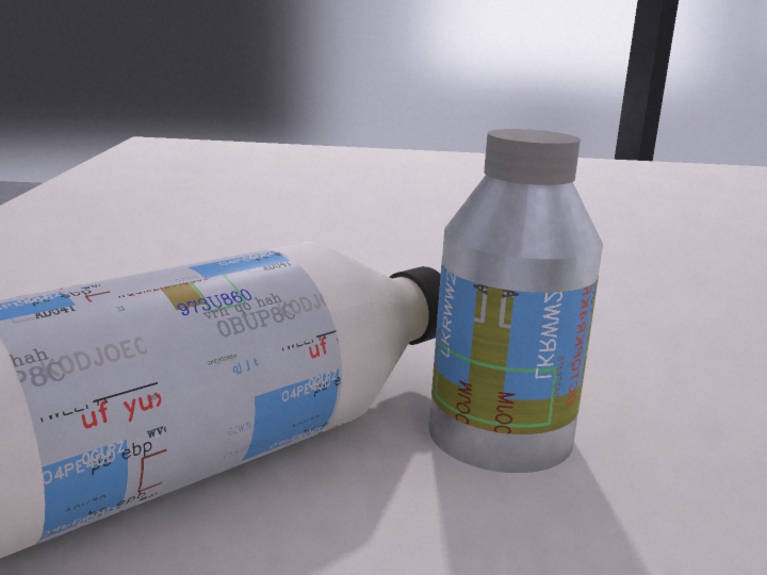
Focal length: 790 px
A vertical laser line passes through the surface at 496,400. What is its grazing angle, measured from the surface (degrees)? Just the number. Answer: 0
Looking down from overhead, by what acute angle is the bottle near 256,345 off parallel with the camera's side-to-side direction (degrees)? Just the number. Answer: 42
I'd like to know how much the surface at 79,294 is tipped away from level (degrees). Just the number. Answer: 1
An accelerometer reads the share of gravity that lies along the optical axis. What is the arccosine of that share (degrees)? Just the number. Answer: 71
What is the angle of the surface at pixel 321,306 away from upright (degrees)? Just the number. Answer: 43
